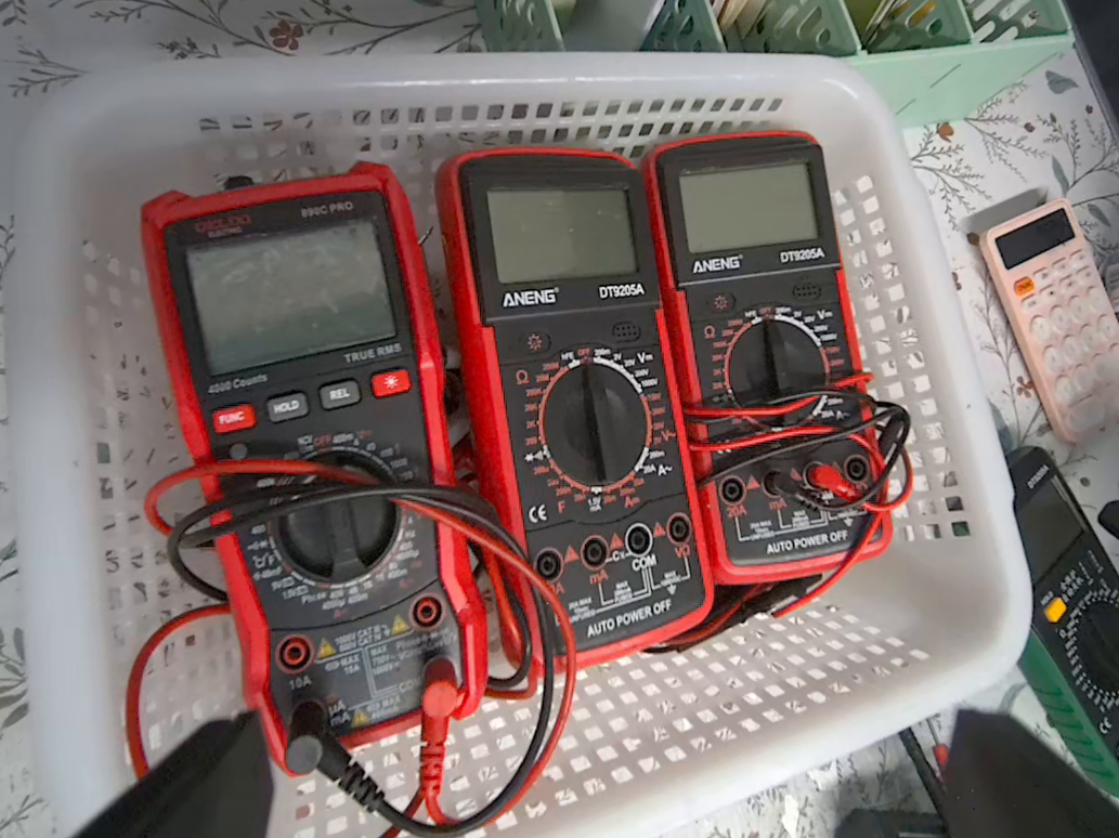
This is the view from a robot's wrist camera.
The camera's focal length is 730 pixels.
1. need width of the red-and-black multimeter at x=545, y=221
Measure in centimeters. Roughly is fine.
8 centimeters
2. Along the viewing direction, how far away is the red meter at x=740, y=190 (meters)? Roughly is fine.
0.33 meters
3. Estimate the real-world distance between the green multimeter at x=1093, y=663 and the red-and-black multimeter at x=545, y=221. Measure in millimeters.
375 millimeters
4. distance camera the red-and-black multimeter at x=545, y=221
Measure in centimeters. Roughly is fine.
29 centimeters
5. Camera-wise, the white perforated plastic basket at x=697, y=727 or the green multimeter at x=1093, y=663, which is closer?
the white perforated plastic basket
